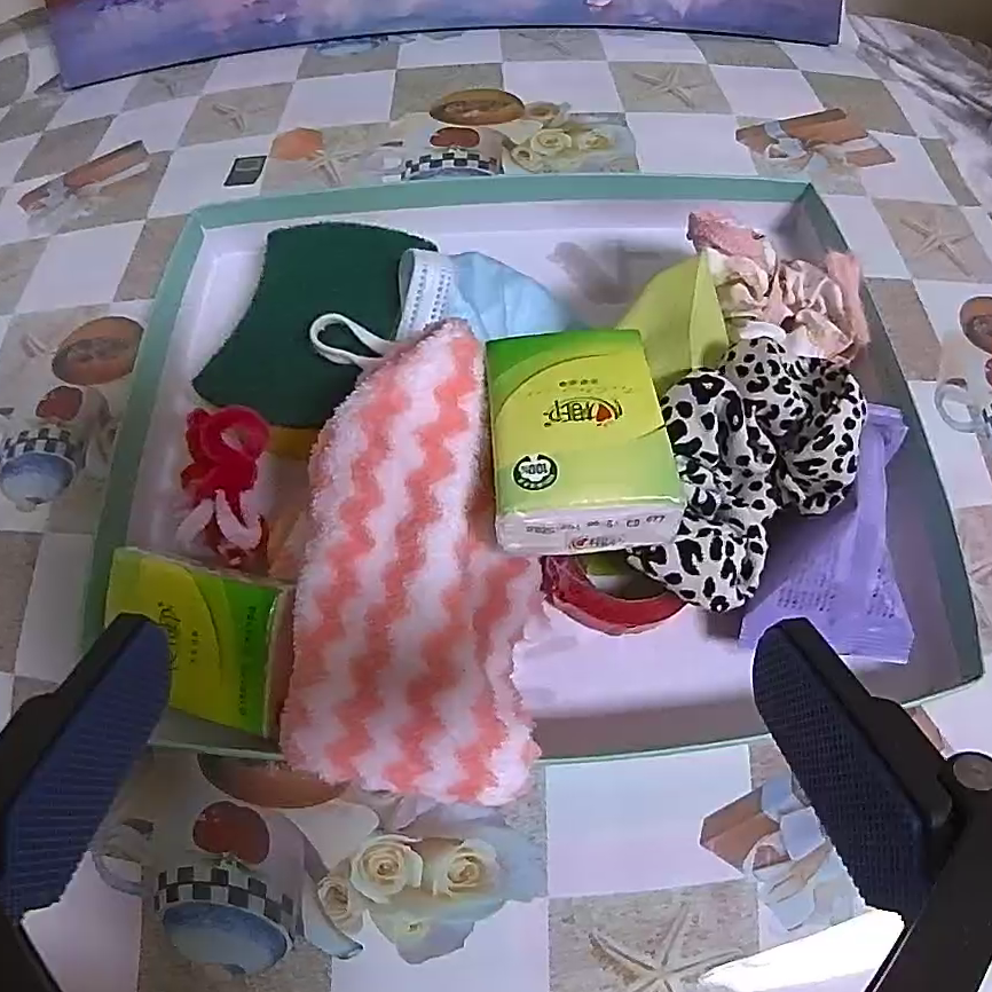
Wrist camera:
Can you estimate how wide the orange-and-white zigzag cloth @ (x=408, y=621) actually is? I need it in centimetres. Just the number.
6.4
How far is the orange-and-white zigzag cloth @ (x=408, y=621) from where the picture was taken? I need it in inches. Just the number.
6.8
